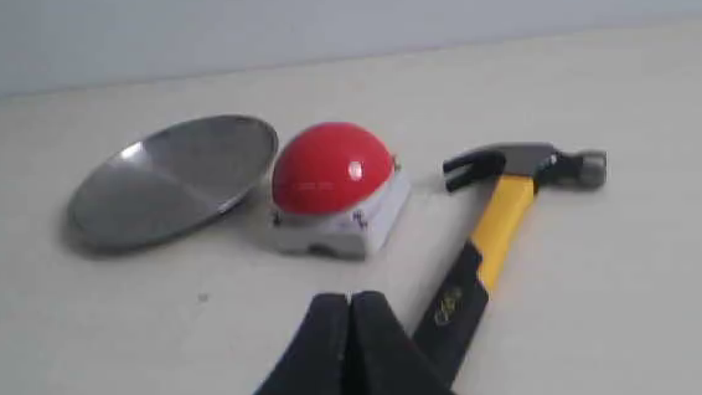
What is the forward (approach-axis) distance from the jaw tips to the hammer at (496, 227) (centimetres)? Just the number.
25.3
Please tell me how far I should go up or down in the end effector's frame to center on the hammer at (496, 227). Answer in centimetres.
10.0 down
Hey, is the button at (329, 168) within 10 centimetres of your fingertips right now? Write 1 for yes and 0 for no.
0
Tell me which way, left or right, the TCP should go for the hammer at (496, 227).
right
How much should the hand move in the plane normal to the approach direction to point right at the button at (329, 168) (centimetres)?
0.8 to the left, then 7.7 down
